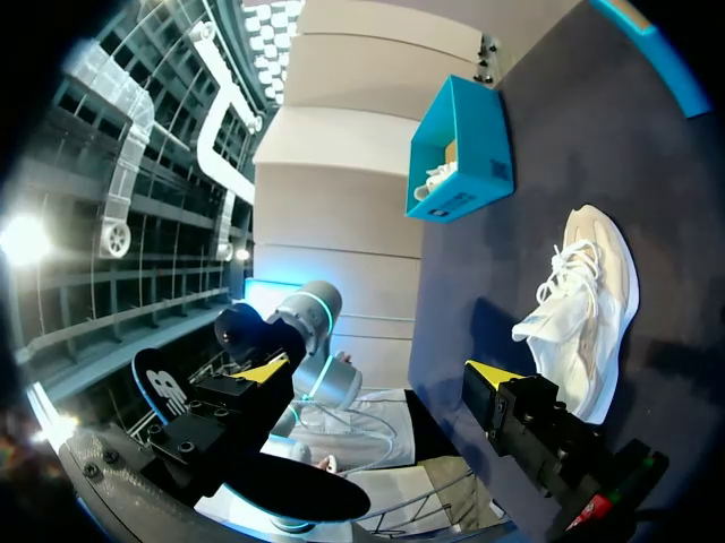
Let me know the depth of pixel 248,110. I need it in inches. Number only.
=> 150.8
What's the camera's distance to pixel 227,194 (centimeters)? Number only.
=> 491.4
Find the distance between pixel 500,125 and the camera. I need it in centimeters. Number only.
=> 41.0
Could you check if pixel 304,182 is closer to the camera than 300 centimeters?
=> yes
